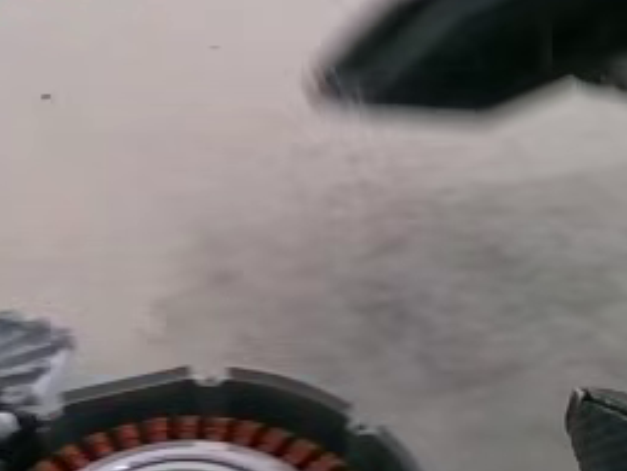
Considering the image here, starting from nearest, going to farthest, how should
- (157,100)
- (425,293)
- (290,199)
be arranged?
(425,293) < (290,199) < (157,100)

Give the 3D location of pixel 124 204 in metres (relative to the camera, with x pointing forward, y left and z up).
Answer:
(0.326, 0.066, 0.011)

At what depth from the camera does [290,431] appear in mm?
196

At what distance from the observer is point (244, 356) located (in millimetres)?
252

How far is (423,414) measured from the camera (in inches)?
9.20

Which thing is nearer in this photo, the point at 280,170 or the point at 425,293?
the point at 425,293

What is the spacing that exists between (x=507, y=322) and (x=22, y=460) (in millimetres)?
143

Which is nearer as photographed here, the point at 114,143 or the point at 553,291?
the point at 553,291

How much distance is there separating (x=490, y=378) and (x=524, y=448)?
27 millimetres

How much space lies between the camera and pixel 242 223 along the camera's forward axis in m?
0.314

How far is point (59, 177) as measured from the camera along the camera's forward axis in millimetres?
344

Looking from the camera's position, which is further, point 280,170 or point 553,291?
point 280,170

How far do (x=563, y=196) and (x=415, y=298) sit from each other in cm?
8.2

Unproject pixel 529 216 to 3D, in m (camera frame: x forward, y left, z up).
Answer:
(0.321, -0.068, 0.005)

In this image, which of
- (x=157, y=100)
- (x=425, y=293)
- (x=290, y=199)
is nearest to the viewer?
(x=425, y=293)

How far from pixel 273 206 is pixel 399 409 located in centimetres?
11.1

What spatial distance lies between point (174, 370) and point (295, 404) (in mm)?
27

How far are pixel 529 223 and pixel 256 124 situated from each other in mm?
119

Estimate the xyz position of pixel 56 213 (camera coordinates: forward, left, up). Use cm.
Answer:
(32.1, 8.9, 0.8)

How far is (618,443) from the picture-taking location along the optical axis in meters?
0.098

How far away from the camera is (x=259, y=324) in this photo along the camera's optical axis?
0.265 meters

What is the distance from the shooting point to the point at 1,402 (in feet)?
0.610

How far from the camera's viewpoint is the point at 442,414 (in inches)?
9.21
